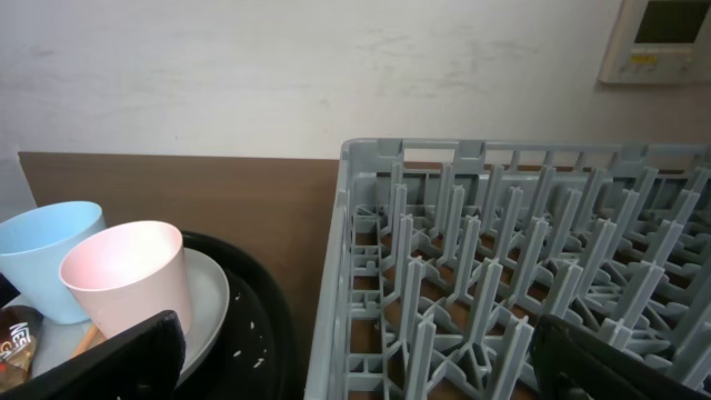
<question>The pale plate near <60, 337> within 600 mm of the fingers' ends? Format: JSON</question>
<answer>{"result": true}</answer>
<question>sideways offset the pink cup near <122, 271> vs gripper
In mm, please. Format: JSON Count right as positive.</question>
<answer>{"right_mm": -182}</answer>
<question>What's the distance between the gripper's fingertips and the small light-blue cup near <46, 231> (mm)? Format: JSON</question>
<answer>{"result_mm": 336}</answer>
